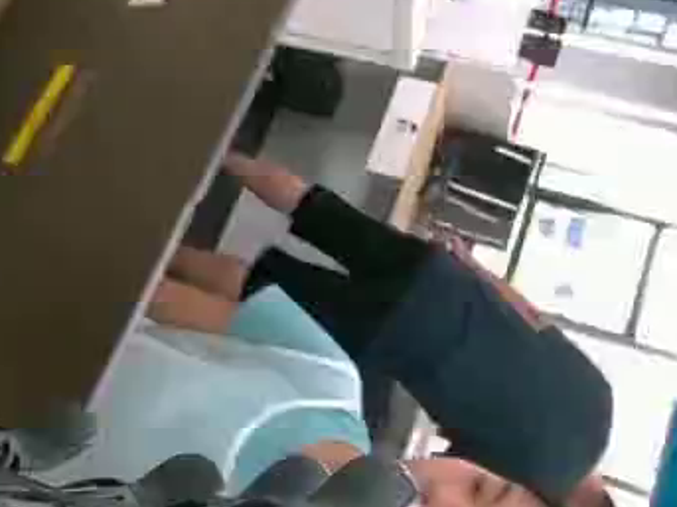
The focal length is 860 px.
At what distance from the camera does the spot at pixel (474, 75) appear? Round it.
That's 3.19 meters.
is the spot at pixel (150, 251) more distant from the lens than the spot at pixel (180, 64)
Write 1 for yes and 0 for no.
0
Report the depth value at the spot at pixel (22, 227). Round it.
Approximately 0.43 meters.
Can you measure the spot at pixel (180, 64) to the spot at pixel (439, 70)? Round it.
Around 2.82 meters, point to point.
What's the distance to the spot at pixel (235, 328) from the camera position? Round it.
Its depth is about 1.04 meters.
